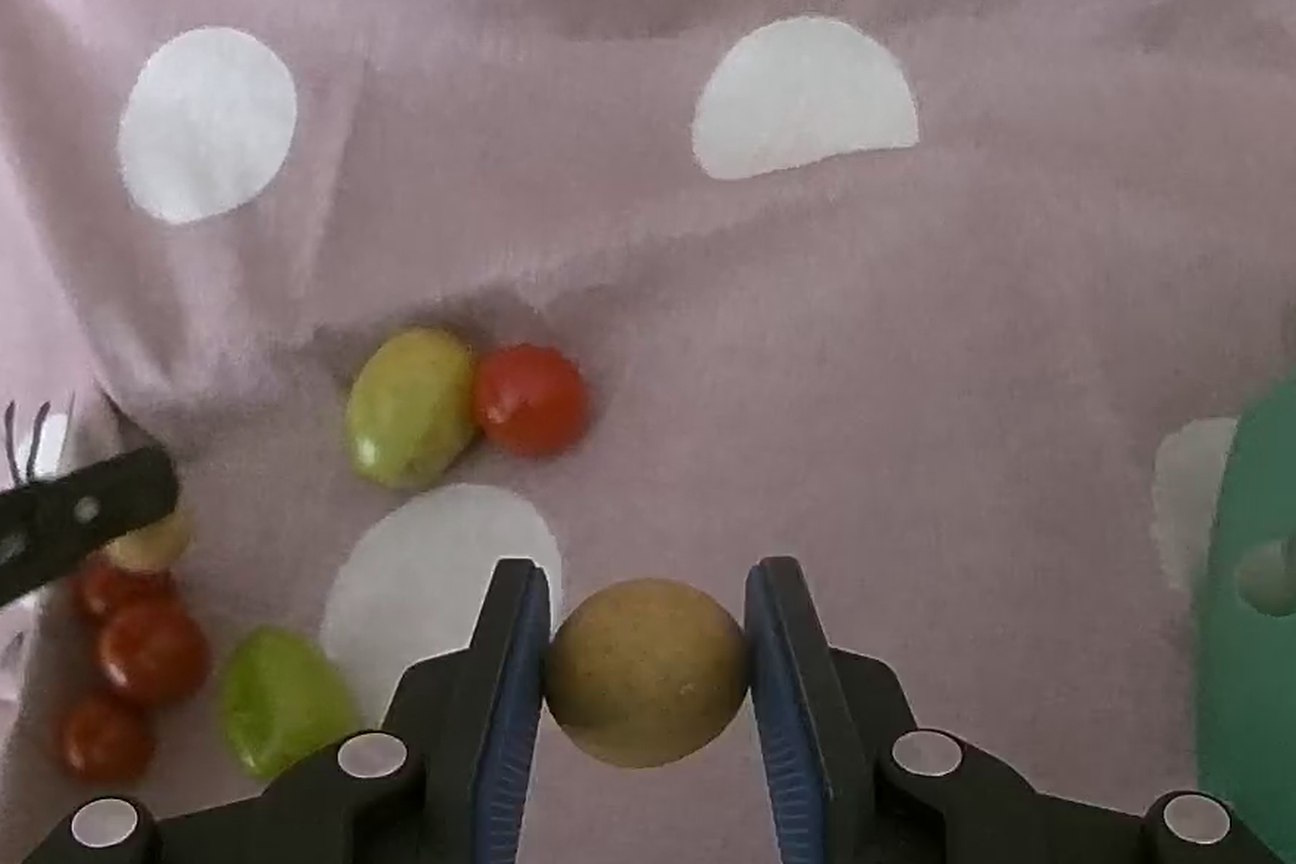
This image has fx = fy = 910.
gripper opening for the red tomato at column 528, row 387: 3 cm.
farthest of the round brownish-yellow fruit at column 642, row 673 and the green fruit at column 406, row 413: The green fruit.
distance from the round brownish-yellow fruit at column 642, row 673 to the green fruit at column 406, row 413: 14 cm.
